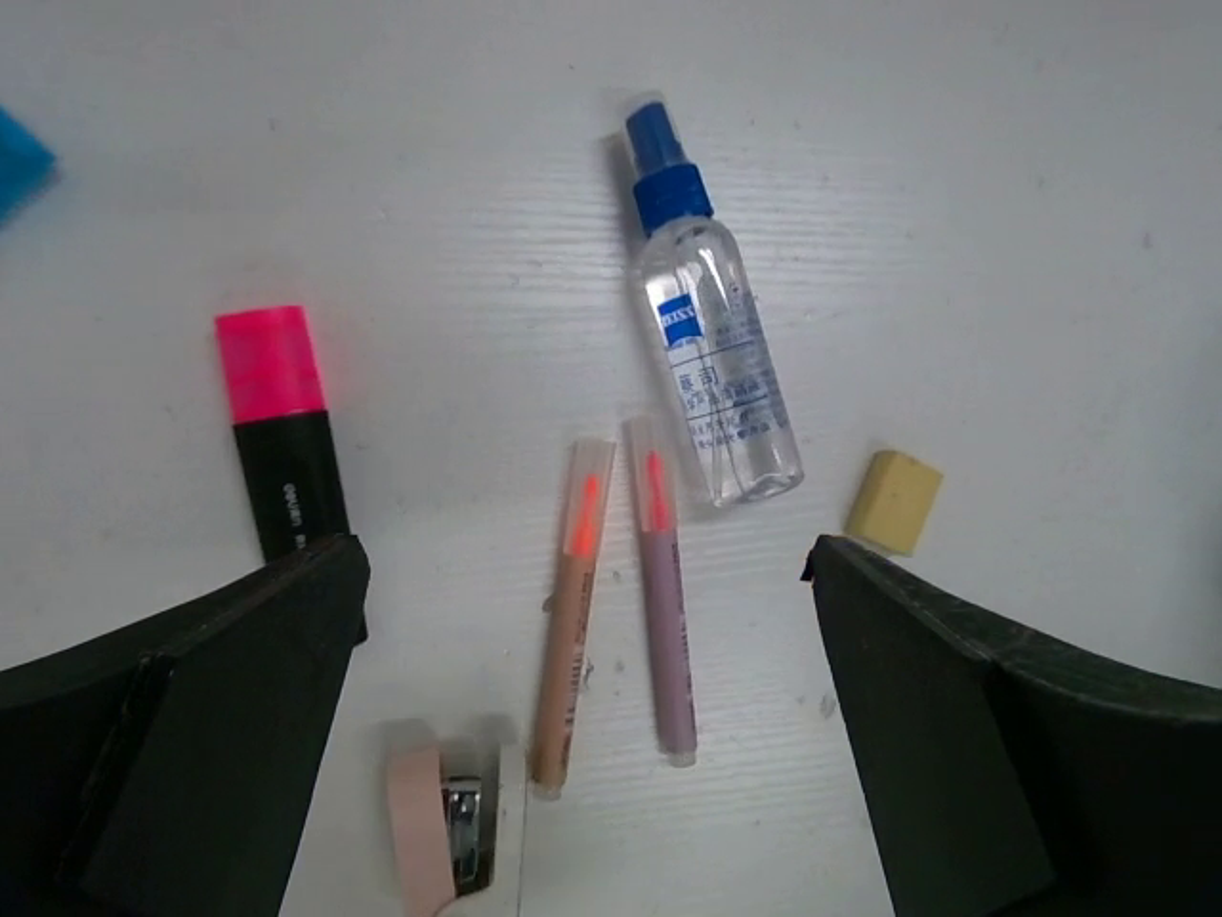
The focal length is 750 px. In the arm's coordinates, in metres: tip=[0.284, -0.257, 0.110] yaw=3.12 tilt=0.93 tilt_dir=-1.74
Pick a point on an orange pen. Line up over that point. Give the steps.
Orange pen: at (592, 453)
Spot straight below the gripper: (541, 525)
Gap right in the picture ≈ 0.017 m
Gap up in the picture ≈ 0.023 m
Picture right, in the arm's axes = (cos(yaw), sin(yaw)) = (cos(3.12), sin(3.12)) = (-1.000, 0.022)
Picture up, in the arm's axes = (-sin(yaw), cos(yaw)) = (-0.022, -1.000)
Move = gap right × picture right + gap up × picture up = 0.017 × (-1.000, 0.022) + 0.023 × (-0.022, -1.000) = (-0.018, -0.023) m
Target = tip + move = (0.284, -0.257) + (-0.018, -0.023) = (0.266, -0.280) m
Length of the move = √((-0.018)² + (-0.023)²) = 0.029 m
Lined up before the move (within 0.02 m)? 0.029 ≥ 0.02, so no
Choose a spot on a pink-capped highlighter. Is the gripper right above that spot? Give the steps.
Pink-capped highlighter: at (281, 425)
Spot straight below the gripper: (541, 525)
Gap right in the picture ≈ -0.078 m
Gap up in the picture ≈ 0.031 m
Picture right, in the arm's axes = (cos(yaw), sin(yaw)) = (cos(3.12), sin(3.12)) = (-1.000, 0.022)
Picture up, in the arm's axes = (-sin(yaw), cos(yaw)) = (-0.022, -1.000)
Move = gap right × picture right + gap up × picture up = -0.078 × (-1.000, 0.022) + 0.031 × (-0.022, -1.000) = (0.077, -0.033) m
Target = tip + move = (0.284, -0.257) + (0.077, -0.033) = (0.361, -0.290) m
Length of the move = √(0.077² + (-0.033)²) = 0.084 m
Lined up (within 0.02 m)? 0.084 ≥ 0.02, so no
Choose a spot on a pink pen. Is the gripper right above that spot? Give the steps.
Pink pen: at (652, 467)
Spot straight below the gripper: (541, 525)
Gap right in the picture ≈ 0.037 m
Gap up in the picture ≈ 0.019 m
Picture right, in the arm's axes = (cos(yaw), sin(yaw)) = (cos(3.12), sin(3.12)) = (-1.000, 0.022)
Picture up, in the arm's axes = (-sin(yaw), cos(yaw)) = (-0.022, -1.000)
Move = gap right × picture right + gap up × picture up = 0.037 × (-1.000, 0.022) + 0.019 × (-0.022, -1.000) = (-0.037, -0.018) m
Target = tip + move = (0.284, -0.257) + (-0.037, -0.018) = (0.247, -0.275) m
Length of the move = √((-0.037)² + (-0.018)²) = 0.041 m
Lined up (within 0.02 m)? 0.041 ≥ 0.02, so no
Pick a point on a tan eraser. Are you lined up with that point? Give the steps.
Tan eraser: at (892, 505)
Spot straight below the gripper: (541, 525)
Gap right in the picture ≈ 0.121 m
Gap up in the picture ≈ 0.006 m
Picture right, in the arm's axes = (cos(yaw), sin(yaw)) = (cos(3.12), sin(3.12)) = (-1.000, 0.022)
Picture up, in the arm's axes = (-sin(yaw), cos(yaw)) = (-0.022, -1.000)
Move = gap right × picture right + gap up × picture up = 0.121 × (-1.000, 0.022) + 0.006 × (-0.022, -1.000) = (-0.121, -0.003) m
Target = tip + move = (0.284, -0.257) + (-0.121, -0.003) = (0.163, -0.260) m
Length of the move = √((-0.121)² + (-0.003)²) = 0.121 m
Lined up (within 0.02 m)? 0.121 ≥ 0.02, so no
